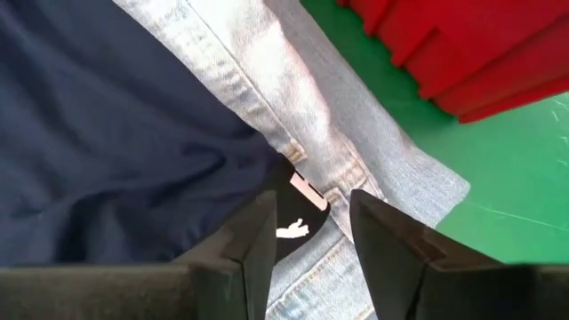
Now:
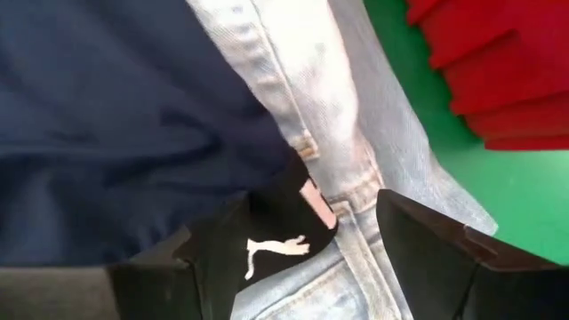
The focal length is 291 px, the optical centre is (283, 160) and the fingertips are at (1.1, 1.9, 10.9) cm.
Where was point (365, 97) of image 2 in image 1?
[339, 102]
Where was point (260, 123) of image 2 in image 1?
[253, 140]
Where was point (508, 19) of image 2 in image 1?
[430, 17]
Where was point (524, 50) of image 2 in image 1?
[450, 39]
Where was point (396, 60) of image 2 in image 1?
[362, 67]
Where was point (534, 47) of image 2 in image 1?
[455, 36]
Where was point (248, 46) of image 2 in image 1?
[235, 87]
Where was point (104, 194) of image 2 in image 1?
[150, 213]
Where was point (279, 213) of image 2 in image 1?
[281, 205]
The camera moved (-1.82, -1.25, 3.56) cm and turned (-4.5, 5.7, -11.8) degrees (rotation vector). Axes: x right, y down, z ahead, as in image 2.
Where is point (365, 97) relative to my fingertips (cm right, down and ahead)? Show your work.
Match in image 1: (339, 102)
Lens distortion: small
Without the rotation = (339, 102) rotated by (4.5, -5.7, 11.8) degrees = (323, 89)
Parallax in x = 323 − 365 = -42 px
Pixels from centre = 323 − 283 = 40 px
Depth = (focal length × move right − pixels from centre × move ahead) / parallax = (291 × (-1.82) − 40 × 3.56) / (-42) = (-529.62 − 142.4) / (-42) = -672.02 / (-42) = 16.0 cm
Right of the camera = (x − centre x) × depth / focal length = (365 − 283) × 16.0 / 291 = 4.5 cm
Down from the camera = (y − centre y) × depth / focal length = (97 − 160) × 16.0 / 291 = -3.5 cm
From the fingertips = (right, down, depth) − fingertips = (4.5, -3.5, 16.0) − (1.1, 1.9, 10.9) = (3.4, -5.4, 5.1) cm
Between the fingers? no
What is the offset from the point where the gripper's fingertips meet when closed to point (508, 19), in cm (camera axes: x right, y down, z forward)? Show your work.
Match in image 1: (430, 17)
Lens distortion: small
Without the rotation = (430, 17) rotated by (4.5, -5.7, 11.8) degrees = (428, 26)
Parallax in x = 428 − 508 = -80 px
Pixels from centre = 428 − 283 = 145 px
Depth = (focal length × move right − pixels from centre × move ahead) / parallax = (291 × (-1.82) − 145 × 3.56) / (-80) = (-529.62 − 516.2) / (-80) = -1045.82 / (-80) = 13.1 cm
Right of the camera ≈ 10.3 cm
Down from the camera ≈ -6.5 cm
From the fingertips = (right, down, depth) − fingertips = (10.3, -6.5, 13.1) − (1.1, 1.9, 10.9) = (9.2, -8.4, 2.2) cm
Between the fingers? no
